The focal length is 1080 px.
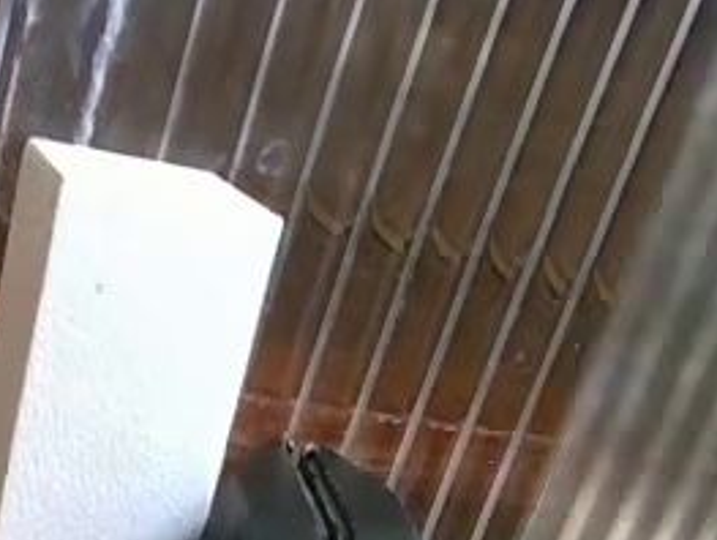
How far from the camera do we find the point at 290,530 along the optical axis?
0.279 feet

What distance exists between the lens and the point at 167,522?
0.088m

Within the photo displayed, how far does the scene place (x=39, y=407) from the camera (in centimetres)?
8.3

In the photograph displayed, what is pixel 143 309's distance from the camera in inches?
3.40

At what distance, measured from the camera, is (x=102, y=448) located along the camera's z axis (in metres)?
0.087

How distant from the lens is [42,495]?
86 mm

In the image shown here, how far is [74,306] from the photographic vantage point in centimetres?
8.3
